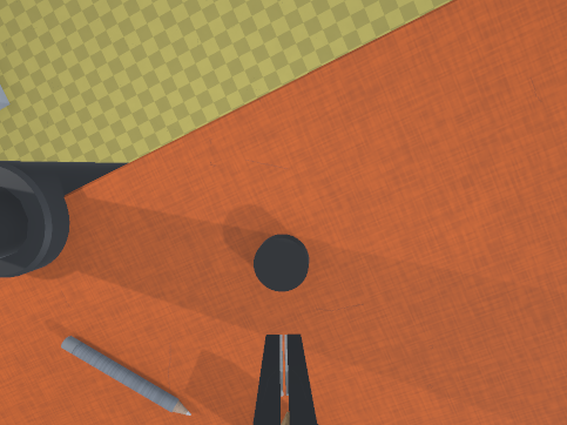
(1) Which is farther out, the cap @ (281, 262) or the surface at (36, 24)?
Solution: surface at (36, 24)
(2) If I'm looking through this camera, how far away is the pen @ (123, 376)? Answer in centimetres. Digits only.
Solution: 26.4
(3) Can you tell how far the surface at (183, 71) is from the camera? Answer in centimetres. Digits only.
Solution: 110.1
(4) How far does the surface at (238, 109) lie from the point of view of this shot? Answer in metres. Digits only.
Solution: 0.233
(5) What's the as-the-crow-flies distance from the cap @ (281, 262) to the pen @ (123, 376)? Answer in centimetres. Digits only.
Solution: 16.3
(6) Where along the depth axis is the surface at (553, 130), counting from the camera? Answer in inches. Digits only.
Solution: 8.3
